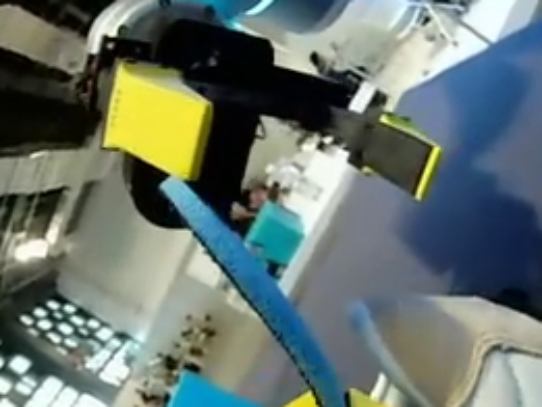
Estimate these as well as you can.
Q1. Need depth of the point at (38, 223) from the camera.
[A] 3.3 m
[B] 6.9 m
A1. B

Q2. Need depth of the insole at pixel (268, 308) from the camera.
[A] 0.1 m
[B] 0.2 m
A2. A

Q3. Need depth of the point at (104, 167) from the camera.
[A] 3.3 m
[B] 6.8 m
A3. B

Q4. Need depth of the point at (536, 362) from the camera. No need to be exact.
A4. 0.1 m

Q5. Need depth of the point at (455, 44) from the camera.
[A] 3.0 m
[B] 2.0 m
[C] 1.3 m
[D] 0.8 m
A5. A

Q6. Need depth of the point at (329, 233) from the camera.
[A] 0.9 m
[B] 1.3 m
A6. A

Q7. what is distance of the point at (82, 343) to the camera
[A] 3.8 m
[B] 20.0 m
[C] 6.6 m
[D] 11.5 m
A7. C

